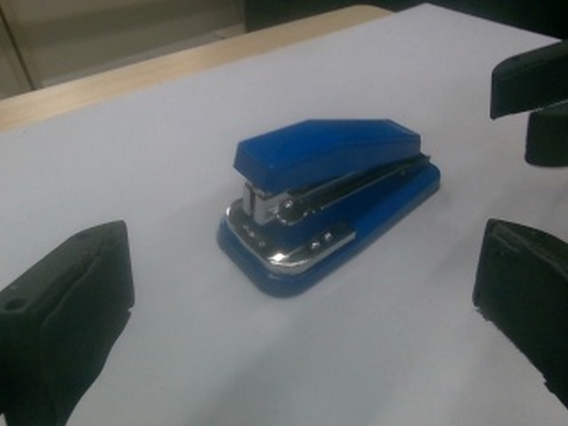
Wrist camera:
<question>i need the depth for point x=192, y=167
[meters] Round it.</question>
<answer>0.24 meters.</answer>
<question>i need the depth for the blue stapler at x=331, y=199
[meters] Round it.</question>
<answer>0.19 meters.</answer>
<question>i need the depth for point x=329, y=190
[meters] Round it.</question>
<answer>0.19 meters.</answer>
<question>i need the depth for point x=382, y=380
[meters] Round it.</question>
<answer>0.15 meters.</answer>
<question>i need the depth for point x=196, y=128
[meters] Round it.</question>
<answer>0.27 meters.</answer>
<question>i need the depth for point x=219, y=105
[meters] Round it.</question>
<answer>0.30 meters.</answer>
